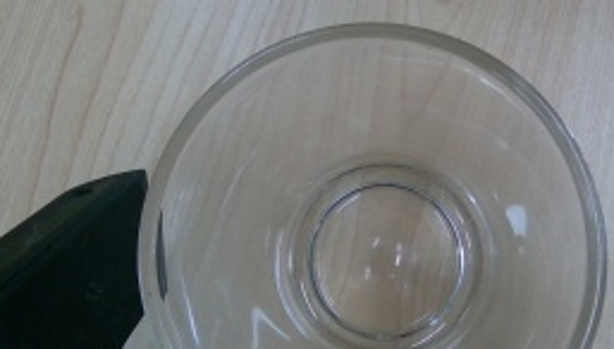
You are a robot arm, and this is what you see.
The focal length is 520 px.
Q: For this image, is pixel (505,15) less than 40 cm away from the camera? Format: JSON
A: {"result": true}
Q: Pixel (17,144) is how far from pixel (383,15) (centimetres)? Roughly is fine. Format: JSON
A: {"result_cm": 14}
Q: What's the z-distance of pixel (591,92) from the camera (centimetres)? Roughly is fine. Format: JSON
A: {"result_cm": 16}
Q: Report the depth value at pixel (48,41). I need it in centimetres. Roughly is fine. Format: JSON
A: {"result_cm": 20}
